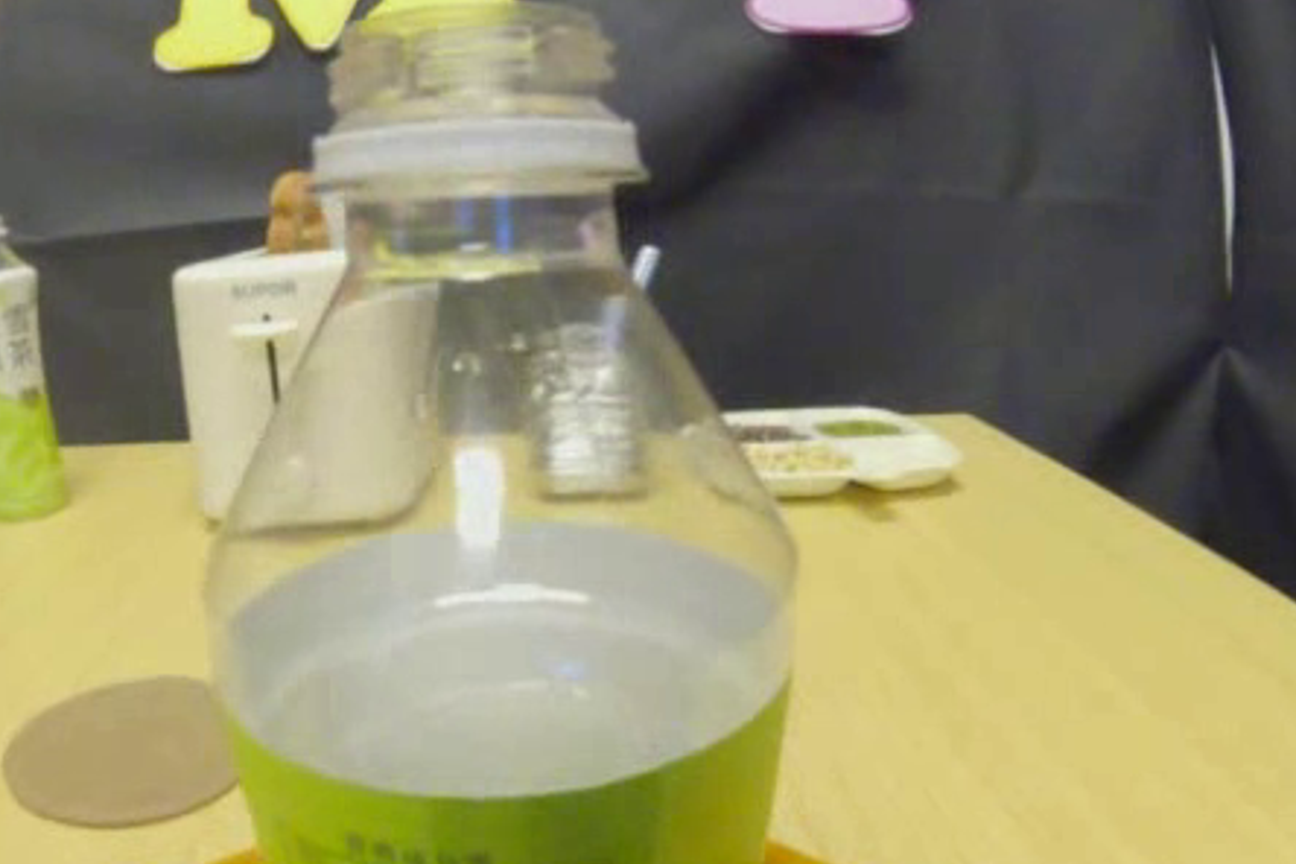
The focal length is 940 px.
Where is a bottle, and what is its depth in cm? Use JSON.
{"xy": [503, 556], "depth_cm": 8.7}
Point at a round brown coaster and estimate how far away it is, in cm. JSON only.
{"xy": [115, 760], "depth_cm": 27.7}
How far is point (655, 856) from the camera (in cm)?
8.8
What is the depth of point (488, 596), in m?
0.09
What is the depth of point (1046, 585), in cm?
38.8
